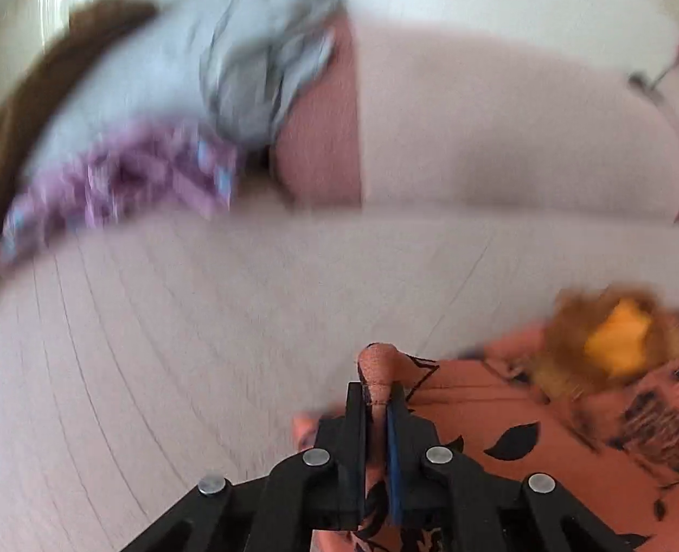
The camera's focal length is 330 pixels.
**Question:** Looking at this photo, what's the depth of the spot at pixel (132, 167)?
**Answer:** Approx. 31.3 cm.

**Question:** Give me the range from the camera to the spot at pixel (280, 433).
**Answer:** Approx. 18.0 cm.

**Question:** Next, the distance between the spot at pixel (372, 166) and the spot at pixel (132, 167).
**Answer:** Approx. 28.3 cm.

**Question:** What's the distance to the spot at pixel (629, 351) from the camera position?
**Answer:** Approx. 16.3 cm.

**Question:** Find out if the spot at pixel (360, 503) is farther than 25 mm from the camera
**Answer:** Yes.

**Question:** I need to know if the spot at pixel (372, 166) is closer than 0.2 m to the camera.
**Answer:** No.

